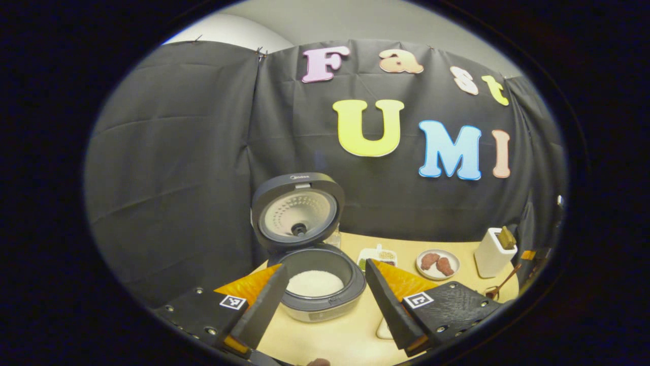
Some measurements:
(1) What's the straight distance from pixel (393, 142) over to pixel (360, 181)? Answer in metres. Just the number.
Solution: 0.280
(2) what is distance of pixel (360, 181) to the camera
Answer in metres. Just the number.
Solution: 0.812
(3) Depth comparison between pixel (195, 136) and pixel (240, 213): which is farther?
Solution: pixel (240, 213)
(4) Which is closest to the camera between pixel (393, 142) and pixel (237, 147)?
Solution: pixel (393, 142)
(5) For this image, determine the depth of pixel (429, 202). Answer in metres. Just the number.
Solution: 0.718
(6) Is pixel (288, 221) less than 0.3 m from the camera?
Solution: no
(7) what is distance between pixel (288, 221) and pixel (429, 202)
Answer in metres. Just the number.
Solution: 0.710
